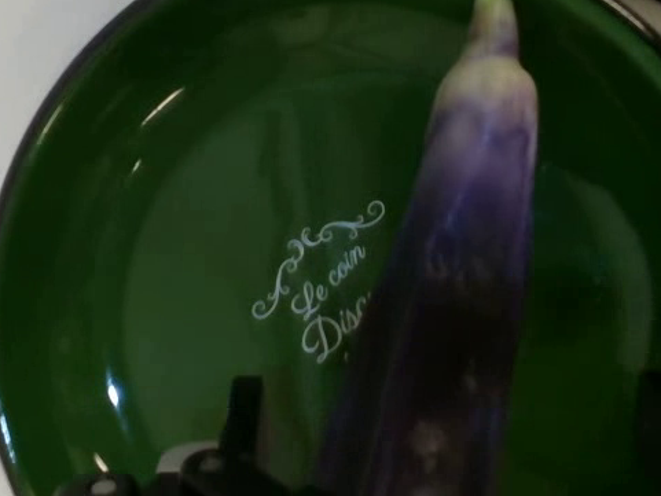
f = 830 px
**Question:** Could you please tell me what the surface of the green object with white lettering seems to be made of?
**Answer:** It seems to have a glossy enamel or glazed surface.

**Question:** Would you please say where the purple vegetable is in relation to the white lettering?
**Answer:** Next to it, partly covering it

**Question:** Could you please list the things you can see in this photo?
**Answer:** An eggplant, a green dish, gripper parts

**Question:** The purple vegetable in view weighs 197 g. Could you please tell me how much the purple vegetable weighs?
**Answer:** The purple vegetable weighs 197 g.

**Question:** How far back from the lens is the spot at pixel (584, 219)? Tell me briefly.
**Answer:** Approximately 23.7 cm.

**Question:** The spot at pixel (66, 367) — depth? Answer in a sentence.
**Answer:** The depth is 27.1 cm.

